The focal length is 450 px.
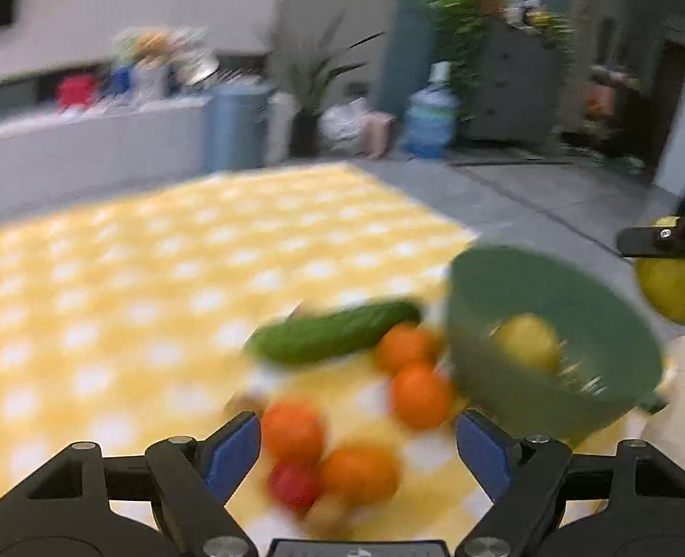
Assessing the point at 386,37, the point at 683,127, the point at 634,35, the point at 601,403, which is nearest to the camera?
the point at 601,403

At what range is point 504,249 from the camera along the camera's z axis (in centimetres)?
38.7

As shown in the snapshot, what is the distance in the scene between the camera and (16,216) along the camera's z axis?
1.29 m

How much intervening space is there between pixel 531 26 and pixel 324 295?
11.249 feet

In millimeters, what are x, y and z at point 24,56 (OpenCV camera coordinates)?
(-1230, -885, 1232)

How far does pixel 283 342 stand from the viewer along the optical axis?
1.001 feet

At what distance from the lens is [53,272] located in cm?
38.4

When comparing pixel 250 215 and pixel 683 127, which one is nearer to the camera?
pixel 250 215

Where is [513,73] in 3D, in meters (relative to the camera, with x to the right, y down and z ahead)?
(1.139, -1.420, 2.653)

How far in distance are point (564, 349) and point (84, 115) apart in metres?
1.66

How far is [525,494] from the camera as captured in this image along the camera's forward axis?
0.07m

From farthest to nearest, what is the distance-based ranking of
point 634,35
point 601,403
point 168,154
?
1. point 634,35
2. point 168,154
3. point 601,403

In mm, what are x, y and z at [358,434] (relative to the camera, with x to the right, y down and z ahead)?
(10, 104, 285)

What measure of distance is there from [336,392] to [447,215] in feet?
5.09

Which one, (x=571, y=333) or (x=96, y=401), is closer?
(x=96, y=401)

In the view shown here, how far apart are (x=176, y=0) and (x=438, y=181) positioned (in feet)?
4.91

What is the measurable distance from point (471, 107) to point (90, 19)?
221.4 cm

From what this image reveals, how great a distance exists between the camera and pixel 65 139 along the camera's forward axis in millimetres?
1324

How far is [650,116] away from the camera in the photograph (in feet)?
14.51

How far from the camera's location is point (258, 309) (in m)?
0.39

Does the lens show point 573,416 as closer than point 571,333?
Yes

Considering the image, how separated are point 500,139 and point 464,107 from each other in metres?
0.49

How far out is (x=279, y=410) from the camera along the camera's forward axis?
0.25m
